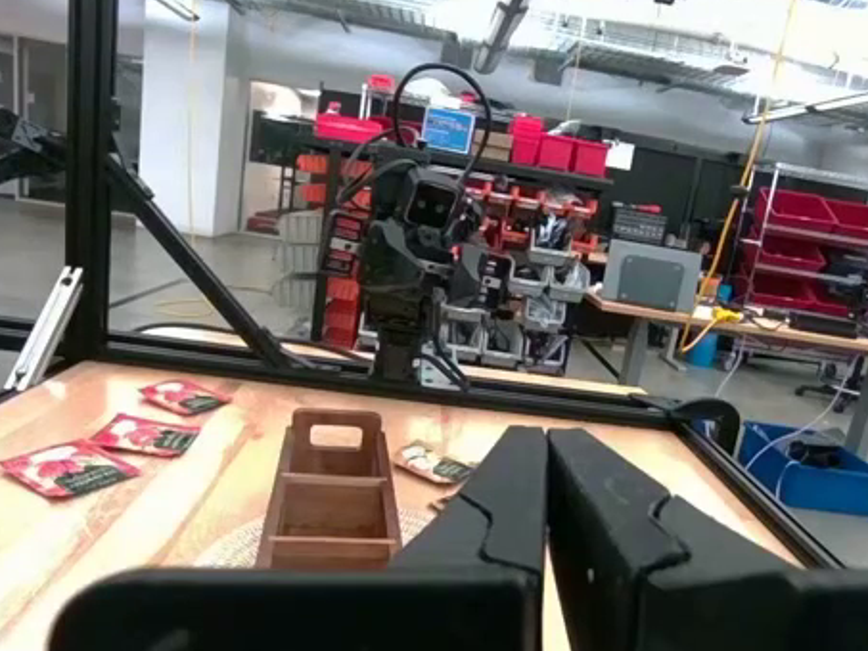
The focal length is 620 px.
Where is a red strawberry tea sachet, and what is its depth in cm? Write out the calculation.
Pixel: (140, 435)
Opposite edges: (102, 429), (193, 442)
Size in pixels = sqrt((193 - 102)^2 + (442 - 429)^2) = 92 px
Physical size ≈ 8.2 cm
Distance = focal length * physical size / size in pixels = 620 * 8.2 / 92 = 55.3 cm
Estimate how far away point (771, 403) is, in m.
3.486
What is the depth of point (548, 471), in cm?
8.4
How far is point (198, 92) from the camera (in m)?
4.676
